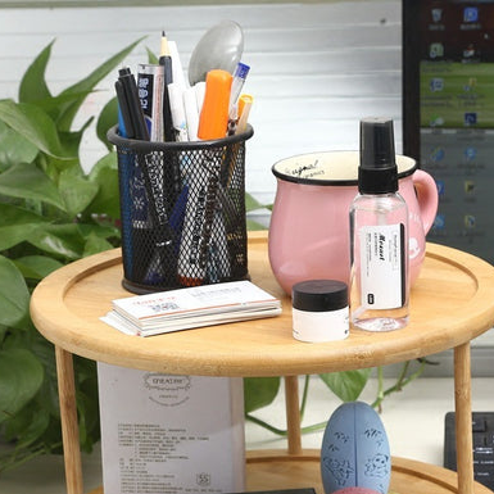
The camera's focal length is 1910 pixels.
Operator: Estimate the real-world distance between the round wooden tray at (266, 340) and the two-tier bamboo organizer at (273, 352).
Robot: 2.4 centimetres.
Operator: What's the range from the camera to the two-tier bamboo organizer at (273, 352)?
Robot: 99.1 centimetres.
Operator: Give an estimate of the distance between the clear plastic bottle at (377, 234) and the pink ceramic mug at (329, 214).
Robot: 4.7 centimetres.
